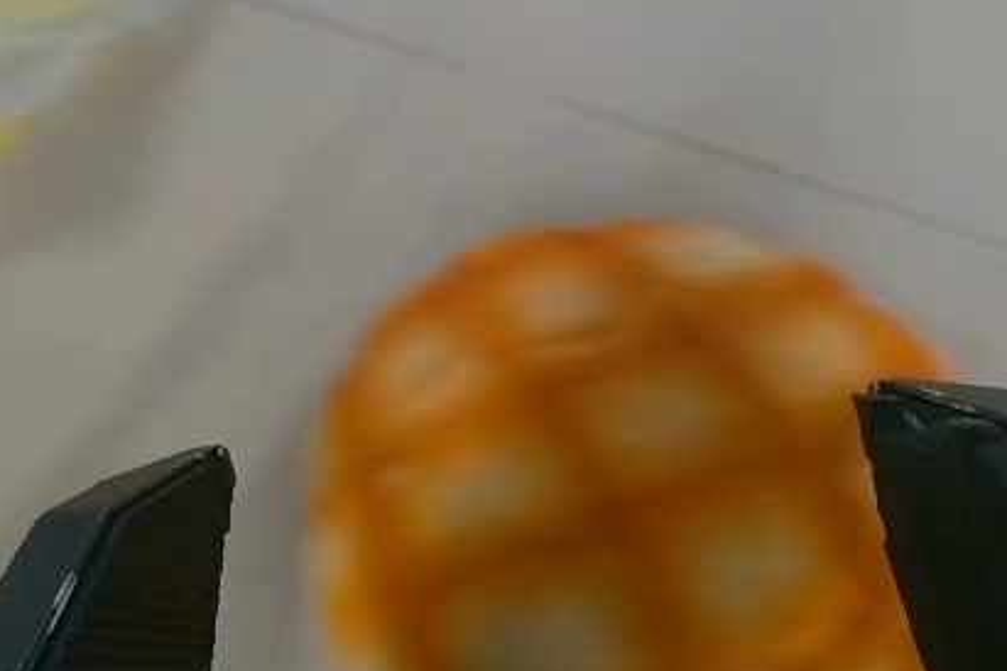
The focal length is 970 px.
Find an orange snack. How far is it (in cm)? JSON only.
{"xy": [621, 645], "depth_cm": 9.5}
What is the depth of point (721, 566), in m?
0.097
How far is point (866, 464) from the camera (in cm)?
10.4
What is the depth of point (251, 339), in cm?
14.3
